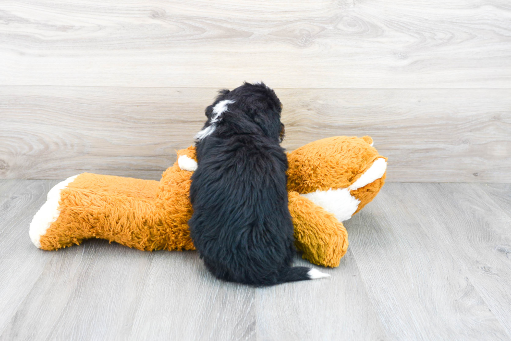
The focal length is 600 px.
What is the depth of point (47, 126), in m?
1.305
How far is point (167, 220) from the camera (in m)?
1.023
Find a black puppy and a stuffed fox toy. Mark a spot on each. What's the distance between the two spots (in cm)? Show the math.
Black puppy: pixel (244, 190), depth ≈ 93.7 cm
Stuffed fox toy: pixel (170, 209), depth ≈ 102.4 cm
Difference in the image plane ≈ 13.3 cm
Depth difference = 102.4 - 93.7 = 8.7 cm
Total distance = sqrt(difference in the image plane^2 + depth difference^2) = sqrt(13.3^2 + 8.7^2) = 15.9 cm
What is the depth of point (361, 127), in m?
1.309
